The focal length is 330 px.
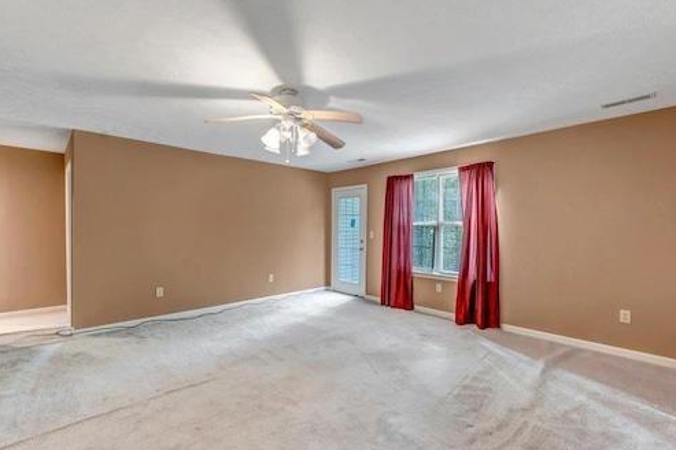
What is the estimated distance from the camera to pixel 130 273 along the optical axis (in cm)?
425

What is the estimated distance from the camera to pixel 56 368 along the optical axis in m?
2.97

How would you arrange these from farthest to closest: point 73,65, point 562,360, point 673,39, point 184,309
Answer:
point 184,309
point 562,360
point 73,65
point 673,39

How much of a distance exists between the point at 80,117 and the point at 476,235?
4.55 meters

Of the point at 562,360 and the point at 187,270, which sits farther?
the point at 187,270

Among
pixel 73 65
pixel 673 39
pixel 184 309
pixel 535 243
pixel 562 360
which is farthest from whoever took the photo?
pixel 184 309

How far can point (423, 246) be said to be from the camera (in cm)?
499

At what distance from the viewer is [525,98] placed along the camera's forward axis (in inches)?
109

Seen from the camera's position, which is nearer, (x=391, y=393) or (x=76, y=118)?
(x=391, y=393)

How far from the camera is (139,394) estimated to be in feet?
8.21

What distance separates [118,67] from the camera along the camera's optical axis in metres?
2.36

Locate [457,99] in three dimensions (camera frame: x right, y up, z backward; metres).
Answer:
(1.01, 1.05, -2.81)

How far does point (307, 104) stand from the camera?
2.90m

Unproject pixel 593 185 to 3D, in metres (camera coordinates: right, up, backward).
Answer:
(2.62, 0.40, -3.37)

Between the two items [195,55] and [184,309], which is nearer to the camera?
[195,55]

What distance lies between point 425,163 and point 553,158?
1663 millimetres

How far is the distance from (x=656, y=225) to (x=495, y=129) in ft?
5.65

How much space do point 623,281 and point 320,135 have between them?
10.5 ft

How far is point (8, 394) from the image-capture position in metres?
2.51

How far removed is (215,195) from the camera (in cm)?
500

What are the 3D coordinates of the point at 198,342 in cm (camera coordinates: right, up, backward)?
(-150, -127, -363)

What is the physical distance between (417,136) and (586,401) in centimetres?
294

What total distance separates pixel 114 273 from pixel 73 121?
69.1 inches
